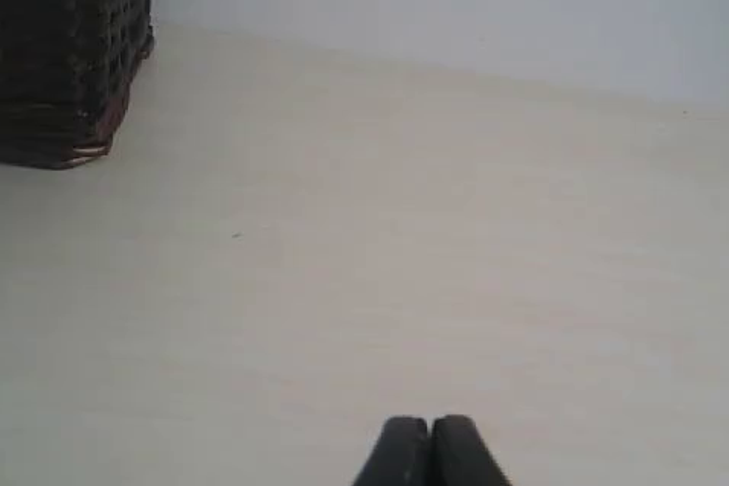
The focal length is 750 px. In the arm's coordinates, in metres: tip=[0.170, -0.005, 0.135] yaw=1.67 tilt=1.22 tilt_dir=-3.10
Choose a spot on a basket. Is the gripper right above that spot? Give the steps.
Basket: at (41, 52)
Where the gripper would land: below the picture
Error right in the picture ≈ -0.199 m
Error up in the picture ≈ 0.338 m
Picture right, in the arm's axes = (cos(yaw), sin(yaw)) = (cos(1.67), sin(1.67)) = (-0.099, 0.995)
Picture up, in the arm's axes = (-sin(yaw), cos(yaw)) = (-0.995, -0.099)
Move = error right × picture right + error up × picture up = -0.199 × (-0.099, 0.995) + 0.338 × (-0.995, -0.099) = (-0.317, -0.231) m
New position = tip + move = (0.170, -0.005) + (-0.317, -0.231) = (-0.147, -0.236) m
Length of the move = √((-0.317)² + (-0.231)²) = 0.392 m
Lined up (within 0.02 m)? 0.392 ≥ 0.02, so no
